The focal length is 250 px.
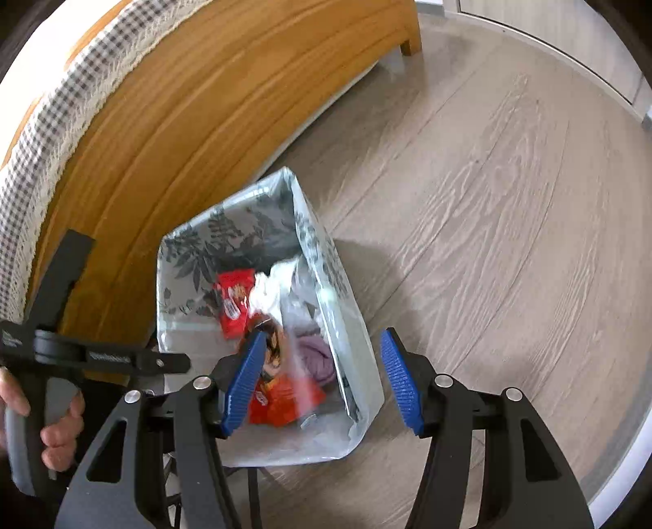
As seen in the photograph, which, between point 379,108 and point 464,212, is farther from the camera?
point 379,108

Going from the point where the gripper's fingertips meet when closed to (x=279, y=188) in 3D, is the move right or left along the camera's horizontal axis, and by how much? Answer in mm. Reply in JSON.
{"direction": "left", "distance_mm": 44}

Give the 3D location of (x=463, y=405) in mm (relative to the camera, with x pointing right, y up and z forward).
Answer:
(44, -43, 62)

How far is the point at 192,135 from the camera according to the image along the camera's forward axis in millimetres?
281

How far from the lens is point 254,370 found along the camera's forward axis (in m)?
0.101

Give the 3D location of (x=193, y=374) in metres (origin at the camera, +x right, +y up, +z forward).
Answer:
(-0.148, -0.118, 0.236)

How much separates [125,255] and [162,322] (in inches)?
6.63

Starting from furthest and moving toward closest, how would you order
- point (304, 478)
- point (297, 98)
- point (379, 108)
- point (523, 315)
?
point (379, 108) → point (297, 98) → point (304, 478) → point (523, 315)

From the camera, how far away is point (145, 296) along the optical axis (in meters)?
0.374

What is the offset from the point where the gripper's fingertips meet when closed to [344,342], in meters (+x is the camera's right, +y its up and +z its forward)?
(0.012, -0.011, 0.033)

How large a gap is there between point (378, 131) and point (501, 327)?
392 mm

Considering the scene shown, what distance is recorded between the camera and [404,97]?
422mm

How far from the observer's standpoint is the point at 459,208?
12.74 inches

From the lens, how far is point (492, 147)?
32.4cm

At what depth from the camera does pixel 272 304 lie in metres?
0.311

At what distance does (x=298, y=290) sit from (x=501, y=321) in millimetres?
269

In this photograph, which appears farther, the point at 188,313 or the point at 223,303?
the point at 223,303

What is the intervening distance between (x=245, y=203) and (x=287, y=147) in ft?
1.009

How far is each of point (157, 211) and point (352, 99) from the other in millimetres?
461

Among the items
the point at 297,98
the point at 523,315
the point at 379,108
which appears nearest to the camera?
the point at 523,315

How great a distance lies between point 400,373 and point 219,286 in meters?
0.298

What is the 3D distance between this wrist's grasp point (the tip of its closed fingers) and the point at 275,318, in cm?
18.7

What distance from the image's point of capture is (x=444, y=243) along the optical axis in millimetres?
320

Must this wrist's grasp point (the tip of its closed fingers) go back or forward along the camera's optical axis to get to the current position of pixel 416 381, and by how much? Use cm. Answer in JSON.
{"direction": "back", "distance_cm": 5.0}

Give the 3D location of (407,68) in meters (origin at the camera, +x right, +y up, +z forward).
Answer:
(0.207, 0.508, 0.451)

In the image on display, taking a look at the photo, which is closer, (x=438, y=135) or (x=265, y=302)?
(x=265, y=302)

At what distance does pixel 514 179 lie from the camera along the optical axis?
0.297 metres
